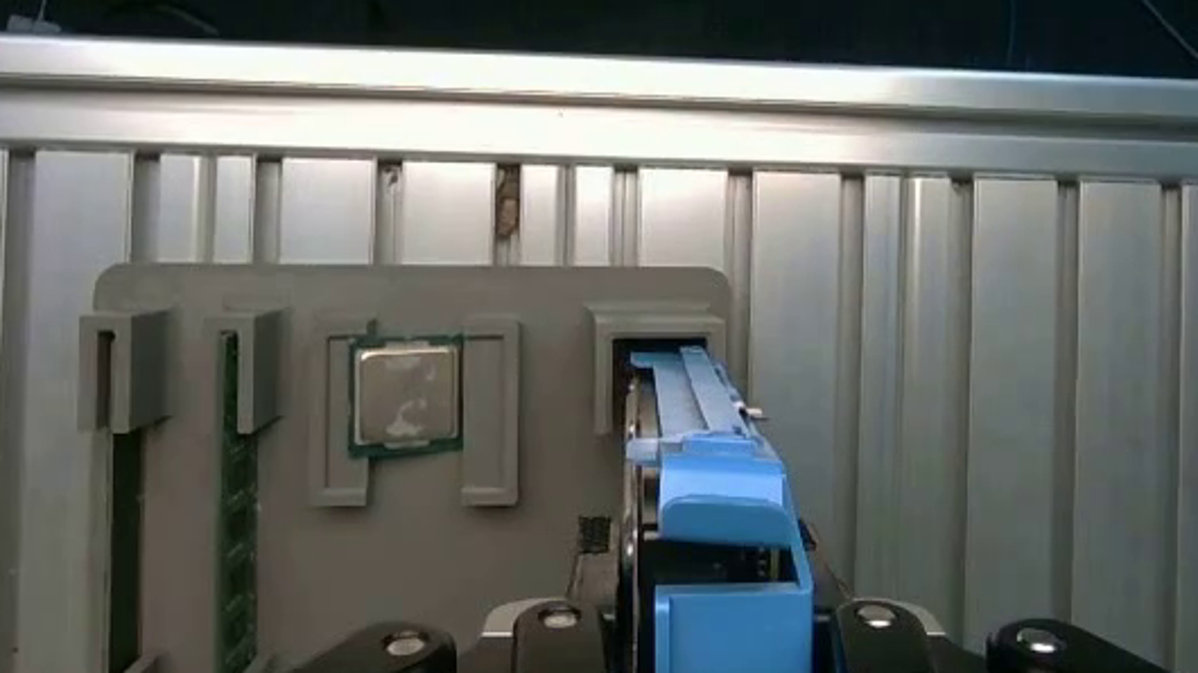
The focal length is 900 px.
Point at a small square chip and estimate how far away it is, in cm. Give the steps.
Position in the image: (407, 380)
Edge pixels: (404, 342), (404, 452)
Size in the image = 452 - 342 = 110 px
Real size ~ 3.6 cm
Depth = focal length * real size / size in the image = 900 * 3.6 / 110 = 29.5 cm
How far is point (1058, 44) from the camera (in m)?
1.20
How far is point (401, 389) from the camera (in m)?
0.29
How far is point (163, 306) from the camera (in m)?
0.29
